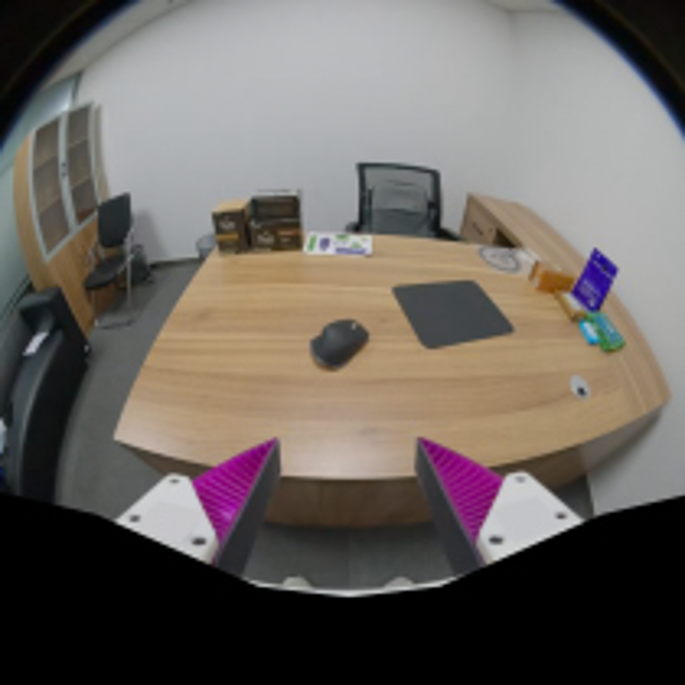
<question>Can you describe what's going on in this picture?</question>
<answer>A gripper is positioned in front of a large wooden desk in an office with plain pale walls. A computer mouse, a dark mat and several boxes and packets sit on the desk. Chairs and a tall cabinet with glass doors stand around the room.</answer>
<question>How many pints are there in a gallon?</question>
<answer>There are eight pints in a gallon.</answer>
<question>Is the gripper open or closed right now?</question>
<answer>It's open.</answer>
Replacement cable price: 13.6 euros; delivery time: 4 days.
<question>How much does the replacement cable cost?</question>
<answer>13.6 euros</answer>
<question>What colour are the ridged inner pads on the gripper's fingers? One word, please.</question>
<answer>Magenta</answer>
<question>What depth would a depth sensor at the camera report for the wooden table near <229, 383>? [m] Answer in JSON.</question>
<answer>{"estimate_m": 0.473}</answer>
